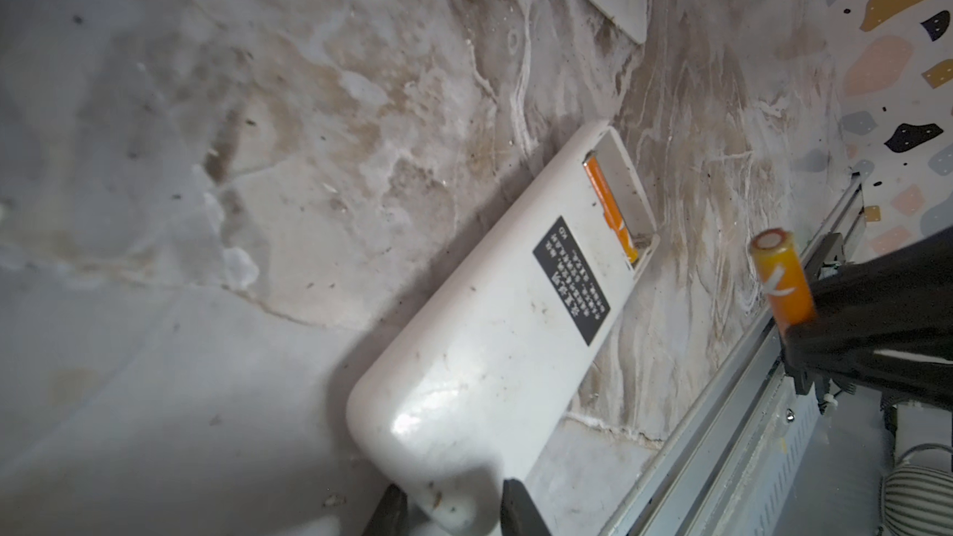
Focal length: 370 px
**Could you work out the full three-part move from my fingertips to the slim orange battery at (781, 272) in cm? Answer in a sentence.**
In the end effector's own frame, reaching the slim orange battery at (781, 272) takes a move of 9.8 cm right, 4.4 cm up and 3.8 cm forward.

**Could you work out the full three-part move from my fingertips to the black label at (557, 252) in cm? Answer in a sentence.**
In the end effector's own frame, reaching the black label takes a move of 3.3 cm right, 4.8 cm up and 4.5 cm forward.

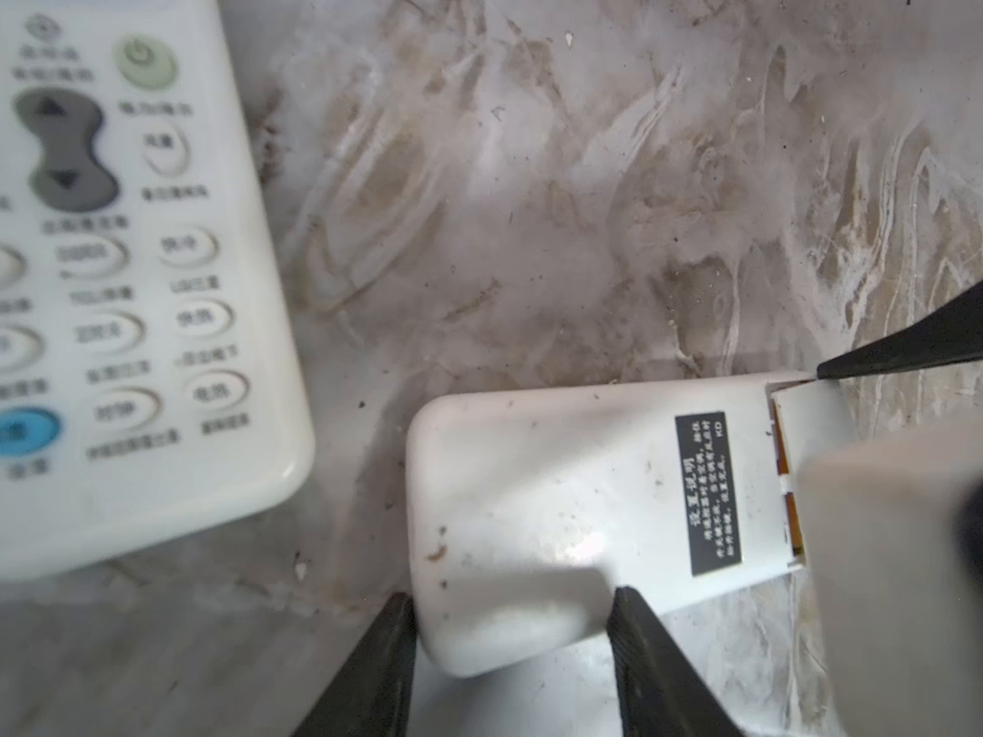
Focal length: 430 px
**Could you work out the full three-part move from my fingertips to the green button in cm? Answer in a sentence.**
In the end effector's own frame, reaching the green button takes a move of 6.1 cm left, 10.0 cm up and 2.7 cm forward.

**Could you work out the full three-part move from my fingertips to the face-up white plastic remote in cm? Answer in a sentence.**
In the end effector's own frame, reaching the face-up white plastic remote takes a move of 6.0 cm left, 5.2 cm up and 0.4 cm back.

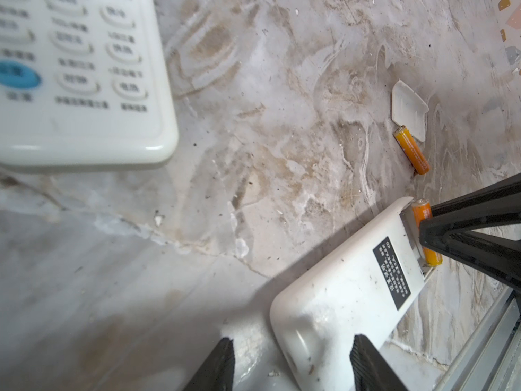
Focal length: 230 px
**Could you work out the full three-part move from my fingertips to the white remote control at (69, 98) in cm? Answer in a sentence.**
In the end effector's own frame, reaching the white remote control at (69, 98) takes a move of 6.2 cm left, 8.6 cm up and 1.2 cm forward.

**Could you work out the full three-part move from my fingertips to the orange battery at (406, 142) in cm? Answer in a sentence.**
In the end effector's own frame, reaching the orange battery at (406, 142) takes a move of 9.7 cm right, 5.4 cm up and 13.8 cm forward.

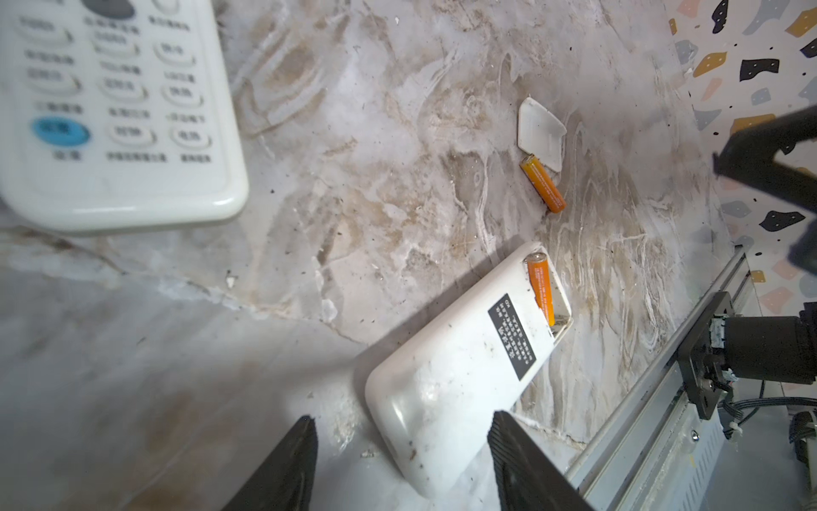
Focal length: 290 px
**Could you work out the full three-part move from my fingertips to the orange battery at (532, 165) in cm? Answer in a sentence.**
In the end effector's own frame, reaching the orange battery at (532, 165) takes a move of 8.9 cm right, 5.9 cm up and 13.8 cm forward.

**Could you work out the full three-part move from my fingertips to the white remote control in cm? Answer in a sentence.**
In the end effector's own frame, reaching the white remote control takes a move of 7.0 cm left, 8.1 cm up and 1.7 cm forward.

